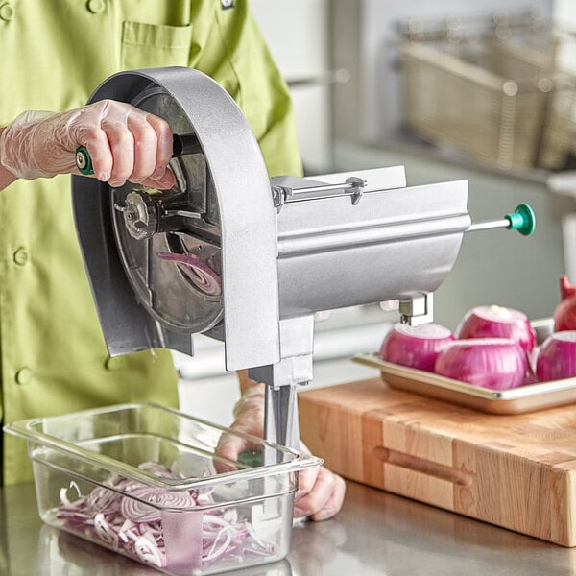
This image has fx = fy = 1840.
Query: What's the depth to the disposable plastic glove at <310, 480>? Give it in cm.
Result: I'd say 173.4 centimetres.
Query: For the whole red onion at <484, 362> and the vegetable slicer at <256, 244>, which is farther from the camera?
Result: That's the whole red onion.
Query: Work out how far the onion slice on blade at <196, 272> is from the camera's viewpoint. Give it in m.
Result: It's about 1.565 metres away.
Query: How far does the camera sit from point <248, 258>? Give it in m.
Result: It's roughly 1.475 metres from the lens.
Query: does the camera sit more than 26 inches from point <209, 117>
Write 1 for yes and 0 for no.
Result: 1
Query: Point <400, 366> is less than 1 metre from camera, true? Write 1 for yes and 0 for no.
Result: 0
